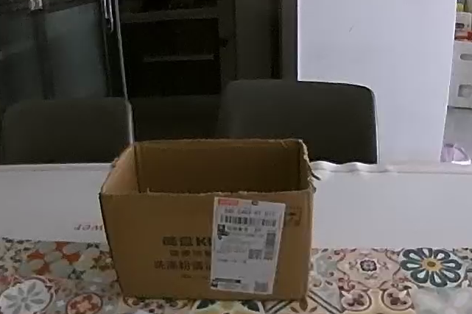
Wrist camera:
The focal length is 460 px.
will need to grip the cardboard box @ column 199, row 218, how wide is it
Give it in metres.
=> approximately 0.229 metres
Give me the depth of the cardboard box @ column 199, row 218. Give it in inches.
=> approximately 18.9 inches
